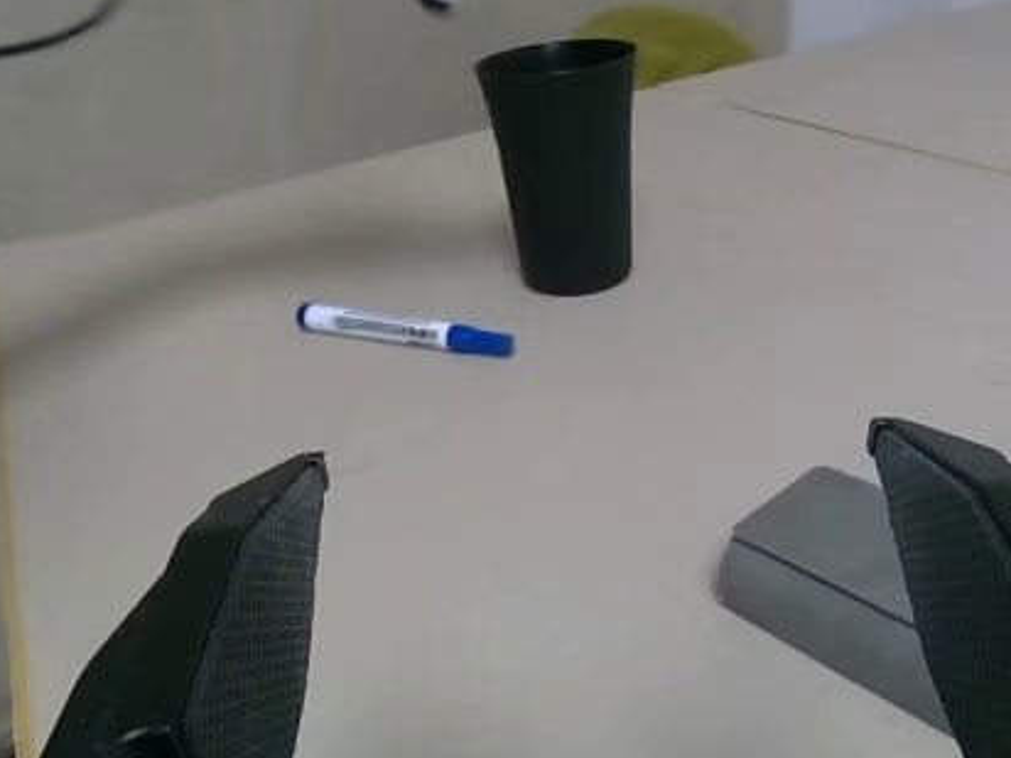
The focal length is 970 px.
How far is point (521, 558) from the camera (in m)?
0.348
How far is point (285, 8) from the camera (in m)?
1.050
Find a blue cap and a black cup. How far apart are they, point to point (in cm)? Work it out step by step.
Blue cap: pixel (467, 339), depth ≈ 48.5 cm
Black cup: pixel (558, 99), depth ≈ 47.7 cm
Difference across the image ≈ 12.6 cm
Depth difference = 48.5 - 47.7 = 0.8 cm
Total distance = √(difference across the image² + depth difference²) = √(12.6² + 0.8²) = 12.6 cm
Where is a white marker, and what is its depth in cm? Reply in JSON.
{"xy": [325, 320], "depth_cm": 52.4}
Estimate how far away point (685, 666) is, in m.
0.295
